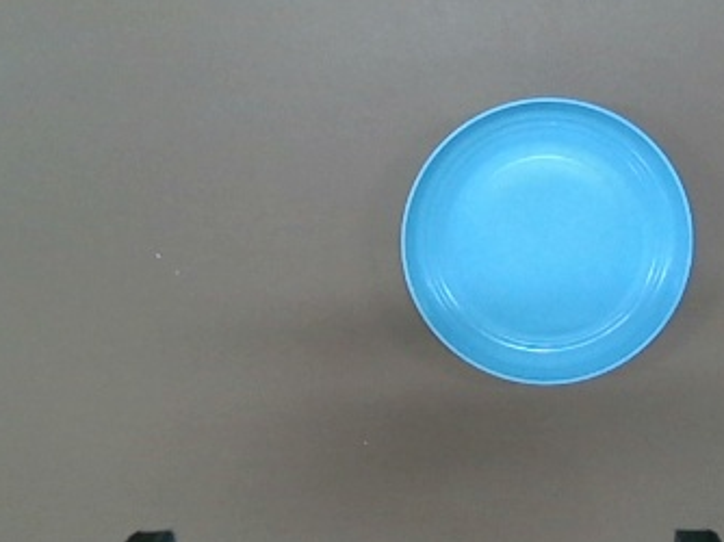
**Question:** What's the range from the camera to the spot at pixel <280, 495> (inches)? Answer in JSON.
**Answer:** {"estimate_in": 25.7}

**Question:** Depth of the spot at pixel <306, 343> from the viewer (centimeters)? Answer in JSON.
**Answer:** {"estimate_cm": 62.6}

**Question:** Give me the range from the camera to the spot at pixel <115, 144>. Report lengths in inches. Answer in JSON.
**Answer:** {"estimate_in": 24.5}

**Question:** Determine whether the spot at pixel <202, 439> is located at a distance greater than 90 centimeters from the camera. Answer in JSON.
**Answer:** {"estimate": false}

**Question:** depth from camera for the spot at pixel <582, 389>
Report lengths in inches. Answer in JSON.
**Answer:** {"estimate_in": 23.6}

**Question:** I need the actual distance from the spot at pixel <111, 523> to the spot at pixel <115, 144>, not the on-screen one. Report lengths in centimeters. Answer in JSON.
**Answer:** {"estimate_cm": 28.8}

